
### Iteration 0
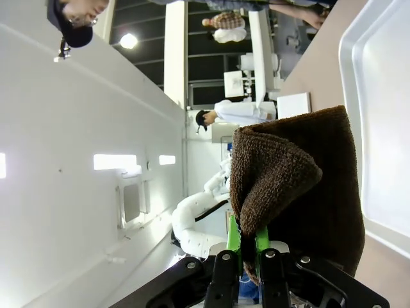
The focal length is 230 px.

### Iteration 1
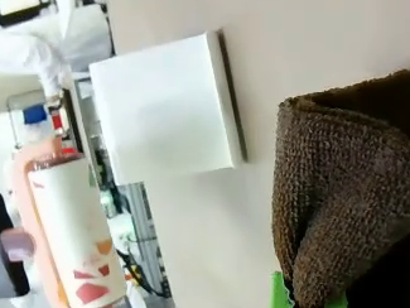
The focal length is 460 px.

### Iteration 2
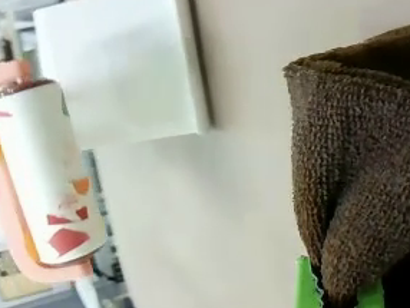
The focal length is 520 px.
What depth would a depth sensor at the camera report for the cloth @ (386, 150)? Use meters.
0.12 meters
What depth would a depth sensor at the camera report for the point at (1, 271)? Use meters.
2.73 meters
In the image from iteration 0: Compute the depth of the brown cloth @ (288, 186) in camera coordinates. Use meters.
0.11 meters
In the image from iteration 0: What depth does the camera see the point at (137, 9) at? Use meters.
6.22 meters
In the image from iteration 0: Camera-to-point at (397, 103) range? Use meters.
0.24 meters
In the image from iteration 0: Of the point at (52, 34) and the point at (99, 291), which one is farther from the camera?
The point at (99, 291)
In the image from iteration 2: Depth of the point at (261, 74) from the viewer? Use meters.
0.27 meters
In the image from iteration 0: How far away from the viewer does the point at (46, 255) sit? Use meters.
1.54 meters
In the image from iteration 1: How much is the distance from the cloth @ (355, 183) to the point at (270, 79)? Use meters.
0.18 meters
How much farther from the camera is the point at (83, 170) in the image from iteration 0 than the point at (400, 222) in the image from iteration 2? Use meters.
2.09 meters
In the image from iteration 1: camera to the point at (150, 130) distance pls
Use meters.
0.34 meters
